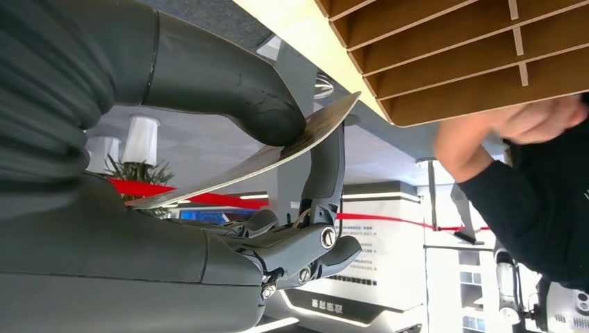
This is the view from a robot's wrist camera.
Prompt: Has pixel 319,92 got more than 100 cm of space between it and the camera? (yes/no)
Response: yes

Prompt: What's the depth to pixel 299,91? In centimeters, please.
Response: 157.6 cm

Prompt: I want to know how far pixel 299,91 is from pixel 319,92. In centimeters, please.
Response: 73.8 cm

